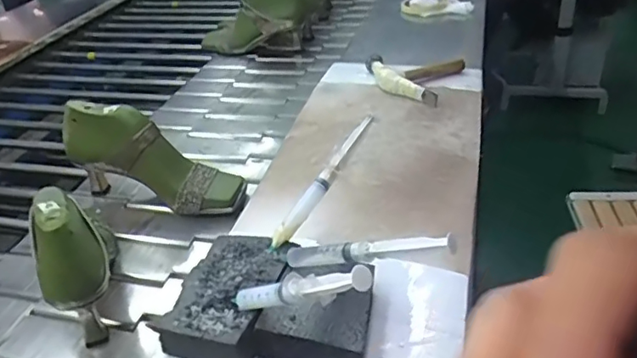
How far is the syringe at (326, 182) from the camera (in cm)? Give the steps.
Opposite edges: (373, 116), (271, 251)
Real span ~ 16.2 cm
Span in the image = sqrt((373 - 271)**2 + (251 - 116)**2) = 169 px
Focal length ~ 570 px
Distance from the camera = focal length * real span / span in the image = 570 * 16.2 / 169 = 54.6 cm
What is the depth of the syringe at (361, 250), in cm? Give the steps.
Opposite edges: (285, 258), (457, 242)
Real span ~ 13.8 cm
Span in the image = sqrt((457 - 285)**2 + (258 - 242)**2) = 173 px
Distance from the camera = focal length * real span / span in the image = 570 * 13.8 / 173 = 45.5 cm
